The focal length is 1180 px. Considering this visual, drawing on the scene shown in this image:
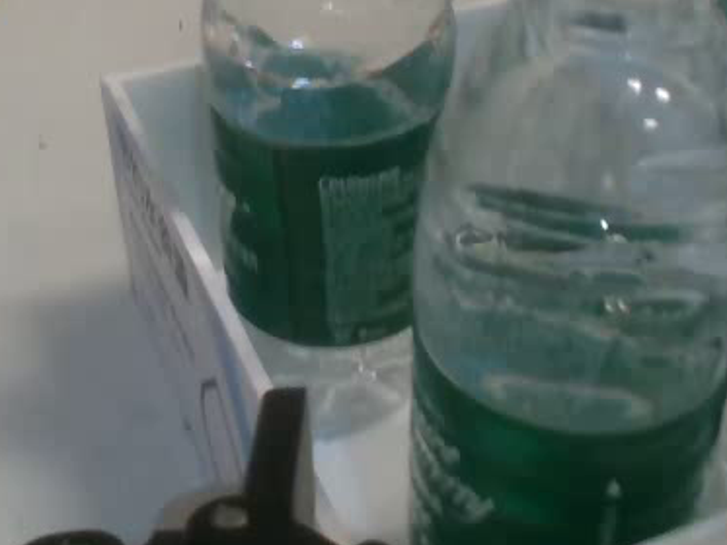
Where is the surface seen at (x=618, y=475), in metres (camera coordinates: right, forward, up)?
(0.044, 0.208, -0.035)

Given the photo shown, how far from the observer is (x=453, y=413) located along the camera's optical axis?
0.702 feet

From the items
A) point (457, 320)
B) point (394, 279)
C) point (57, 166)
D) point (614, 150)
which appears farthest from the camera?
point (57, 166)

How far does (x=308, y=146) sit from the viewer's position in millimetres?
265

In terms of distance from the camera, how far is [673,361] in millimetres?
198

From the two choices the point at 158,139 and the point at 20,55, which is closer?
the point at 158,139

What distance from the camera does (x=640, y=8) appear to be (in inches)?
6.93

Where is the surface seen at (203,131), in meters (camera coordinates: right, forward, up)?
(-0.046, 0.338, 0.041)

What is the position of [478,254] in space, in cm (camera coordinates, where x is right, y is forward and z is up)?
(1.9, 19.3, 0.3)

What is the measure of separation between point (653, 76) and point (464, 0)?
367 millimetres

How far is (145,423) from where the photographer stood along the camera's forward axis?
1.086 feet

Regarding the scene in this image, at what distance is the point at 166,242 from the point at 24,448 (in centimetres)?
7.8

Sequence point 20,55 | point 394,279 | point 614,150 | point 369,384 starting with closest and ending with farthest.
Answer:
point 614,150 → point 394,279 → point 369,384 → point 20,55

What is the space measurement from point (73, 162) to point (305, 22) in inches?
7.94

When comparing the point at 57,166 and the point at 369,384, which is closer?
the point at 369,384

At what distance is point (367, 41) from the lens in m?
0.253

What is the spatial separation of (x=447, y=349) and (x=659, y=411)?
0.122ft

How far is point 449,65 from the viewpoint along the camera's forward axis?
0.903 ft

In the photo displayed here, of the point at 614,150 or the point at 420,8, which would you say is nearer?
the point at 614,150

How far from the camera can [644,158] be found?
0.181 metres

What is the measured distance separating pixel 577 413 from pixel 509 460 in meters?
0.016

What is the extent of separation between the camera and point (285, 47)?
9.99 inches

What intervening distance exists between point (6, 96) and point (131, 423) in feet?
0.621
